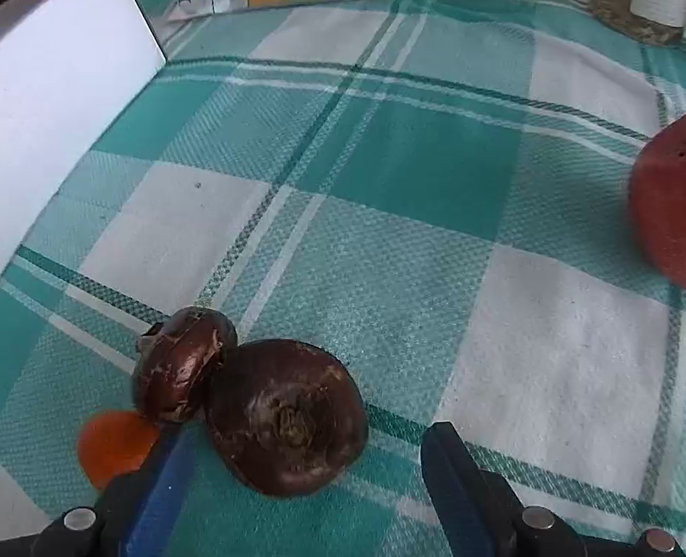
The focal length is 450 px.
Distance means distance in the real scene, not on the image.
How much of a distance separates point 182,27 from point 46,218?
20.5 centimetres

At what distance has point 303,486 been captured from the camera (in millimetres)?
115

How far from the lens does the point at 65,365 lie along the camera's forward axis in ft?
0.545

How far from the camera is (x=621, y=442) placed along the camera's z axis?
12.0 cm

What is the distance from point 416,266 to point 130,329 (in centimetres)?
11.9

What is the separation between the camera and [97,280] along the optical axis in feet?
0.615

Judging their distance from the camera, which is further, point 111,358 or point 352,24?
point 352,24

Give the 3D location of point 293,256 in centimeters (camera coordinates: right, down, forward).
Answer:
(-2.0, -0.9, 17.6)

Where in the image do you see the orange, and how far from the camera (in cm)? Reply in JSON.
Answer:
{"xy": [116, 446], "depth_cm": 11.6}

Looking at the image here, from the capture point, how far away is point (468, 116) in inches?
8.06

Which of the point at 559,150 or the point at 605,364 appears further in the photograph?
the point at 559,150

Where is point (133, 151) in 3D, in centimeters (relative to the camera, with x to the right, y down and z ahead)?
(-12.1, -7.7, 23.4)

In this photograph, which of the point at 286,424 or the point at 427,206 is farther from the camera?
the point at 427,206

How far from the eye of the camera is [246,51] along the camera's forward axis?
27.1cm

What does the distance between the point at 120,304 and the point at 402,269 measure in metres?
0.120

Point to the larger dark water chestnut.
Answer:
(286, 416)

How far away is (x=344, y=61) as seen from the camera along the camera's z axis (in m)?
0.245

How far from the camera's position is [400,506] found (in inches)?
4.82

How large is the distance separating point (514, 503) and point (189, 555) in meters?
0.108

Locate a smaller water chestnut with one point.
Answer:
(183, 363)
